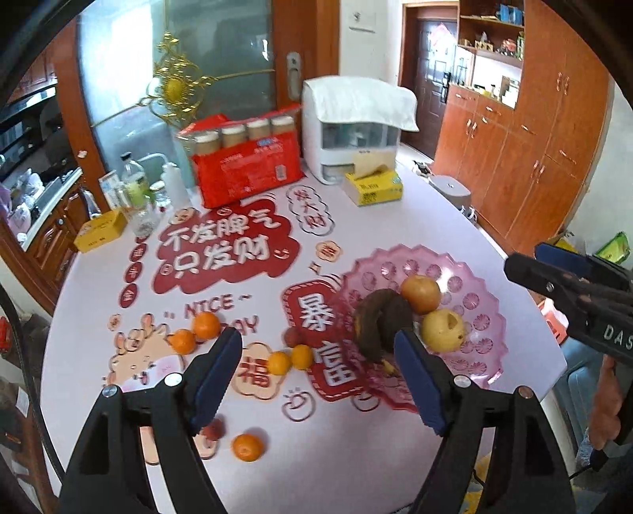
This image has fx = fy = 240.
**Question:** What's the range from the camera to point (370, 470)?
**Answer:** Point (370, 470) sits about 228 millimeters away.

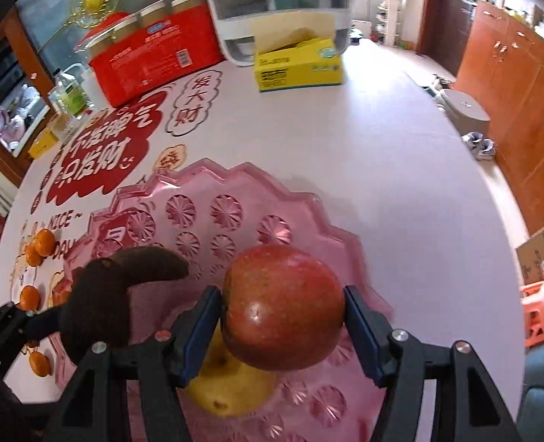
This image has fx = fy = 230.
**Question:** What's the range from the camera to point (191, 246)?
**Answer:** Point (191, 246) sits about 192 millimeters away.

